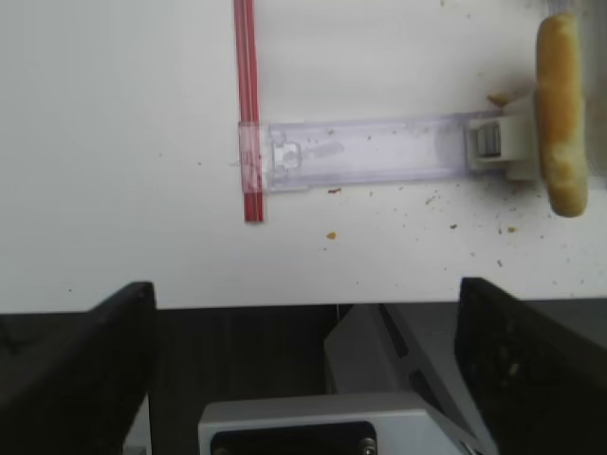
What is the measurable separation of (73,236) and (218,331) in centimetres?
78.6

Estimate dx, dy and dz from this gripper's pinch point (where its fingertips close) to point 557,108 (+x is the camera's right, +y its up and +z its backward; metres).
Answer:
(0.090, 0.063, -0.048)

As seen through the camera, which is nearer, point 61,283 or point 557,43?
point 557,43

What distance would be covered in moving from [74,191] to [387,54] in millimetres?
188

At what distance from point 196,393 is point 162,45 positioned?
924 mm

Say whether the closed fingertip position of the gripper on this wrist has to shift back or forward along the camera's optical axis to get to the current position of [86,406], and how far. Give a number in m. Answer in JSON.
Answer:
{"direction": "back", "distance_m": 0.036}

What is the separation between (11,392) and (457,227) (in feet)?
0.736

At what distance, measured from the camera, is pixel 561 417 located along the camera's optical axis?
0.076 m

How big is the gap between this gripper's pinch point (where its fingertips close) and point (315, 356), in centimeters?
92.8

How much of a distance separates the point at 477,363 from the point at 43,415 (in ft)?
0.288

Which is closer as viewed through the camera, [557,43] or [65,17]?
[557,43]

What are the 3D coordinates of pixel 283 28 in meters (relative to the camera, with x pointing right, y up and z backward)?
(-0.012, 0.096, -0.253)

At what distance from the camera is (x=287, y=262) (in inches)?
10.15

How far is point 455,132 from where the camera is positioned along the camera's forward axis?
251 millimetres

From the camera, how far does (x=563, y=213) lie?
0.189m

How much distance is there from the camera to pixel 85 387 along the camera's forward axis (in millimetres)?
85

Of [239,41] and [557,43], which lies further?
[239,41]

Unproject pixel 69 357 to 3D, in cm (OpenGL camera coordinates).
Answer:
(-4.0, -2.6, -8.1)

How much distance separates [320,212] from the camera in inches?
10.08

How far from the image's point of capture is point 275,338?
1.000 metres

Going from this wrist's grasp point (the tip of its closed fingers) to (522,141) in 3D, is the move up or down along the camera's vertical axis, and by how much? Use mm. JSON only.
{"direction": "up", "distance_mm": 56}

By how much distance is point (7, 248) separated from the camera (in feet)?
0.864

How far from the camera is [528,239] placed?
9.95 inches

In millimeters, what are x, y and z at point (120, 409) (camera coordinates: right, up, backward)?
(-39, -43, -100)

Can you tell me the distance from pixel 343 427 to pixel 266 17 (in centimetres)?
21.8
